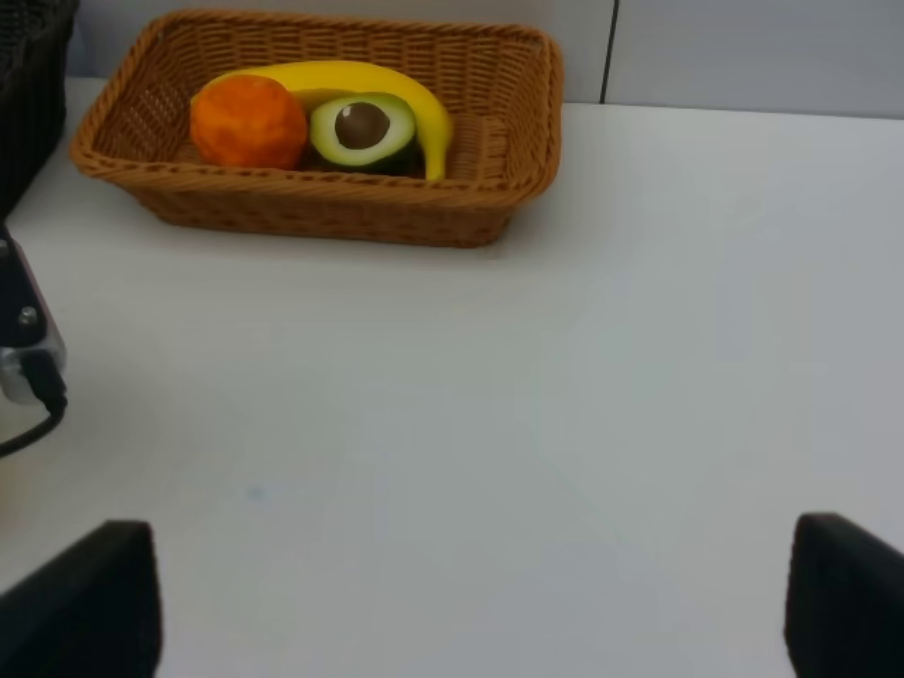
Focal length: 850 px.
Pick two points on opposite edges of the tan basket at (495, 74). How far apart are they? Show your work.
Real span ≈ 29.9 cm
Edges: (87, 115), (559, 140)
Span in the image = sqrt((559 - 87)^2 + (140 - 115)^2) = 473 px
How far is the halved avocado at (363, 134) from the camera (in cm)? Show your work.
Real span ≈ 7.3 cm
Edges: (310, 134), (415, 134)
Span in the image = 415 - 310 = 105 px
Distance = focal length * real span / span in the image = 850 * 7.3 / 105 = 59.1 cm
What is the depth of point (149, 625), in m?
0.11
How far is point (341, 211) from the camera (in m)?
0.53
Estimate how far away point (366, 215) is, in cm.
53.1
